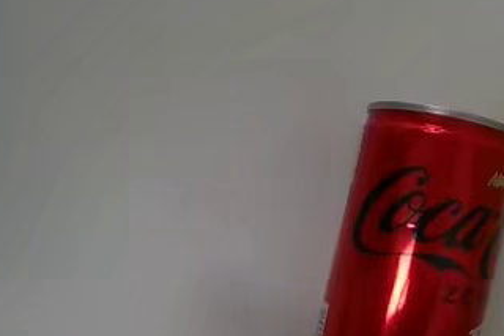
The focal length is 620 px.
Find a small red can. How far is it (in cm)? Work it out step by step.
Pixel: (399, 330)
Endpoints: (333, 258), (489, 293)
Span in pixels = √((489 − 333)² + (293 − 258)²) = 160 px
True span ≈ 4.9 cm
Depth = focal length × true span / span in pixels = 620 × 4.9 / 160 = 19.0 cm
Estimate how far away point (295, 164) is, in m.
0.232
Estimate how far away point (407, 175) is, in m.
0.183
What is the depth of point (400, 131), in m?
0.186
